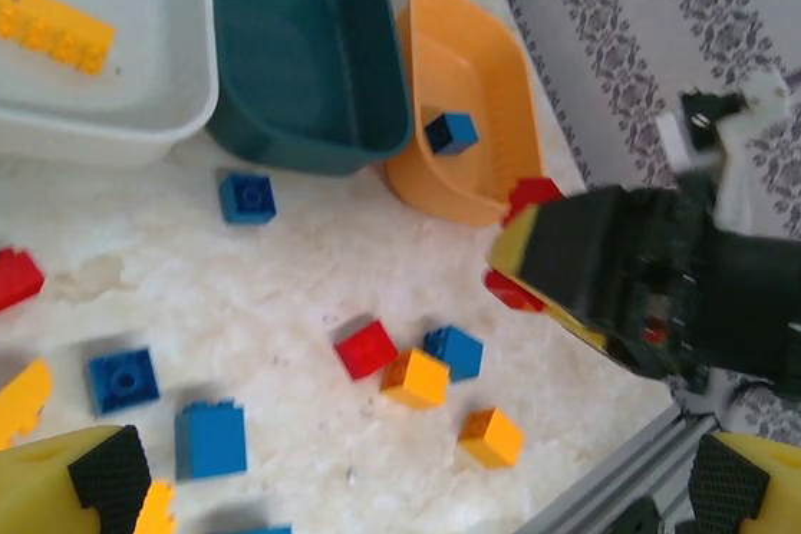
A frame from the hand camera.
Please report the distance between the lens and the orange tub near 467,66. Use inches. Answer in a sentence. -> The distance from the camera to the orange tub near 467,66 is 25.7 in.
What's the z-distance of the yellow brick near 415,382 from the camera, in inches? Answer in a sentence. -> Along the camera's viewing axis, the yellow brick near 415,382 is 16.6 in out.
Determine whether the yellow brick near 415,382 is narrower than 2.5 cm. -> No.
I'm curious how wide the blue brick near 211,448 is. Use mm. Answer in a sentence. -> The span of the blue brick near 211,448 from edge to edge is 40 mm.
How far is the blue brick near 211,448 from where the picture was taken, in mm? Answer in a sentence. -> From the viewpoint of this photo, the blue brick near 211,448 is 318 mm away.
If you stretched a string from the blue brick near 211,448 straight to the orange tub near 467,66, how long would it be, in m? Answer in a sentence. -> Between the blue brick near 211,448 and the orange tub near 467,66, the distance is 0.499 m.
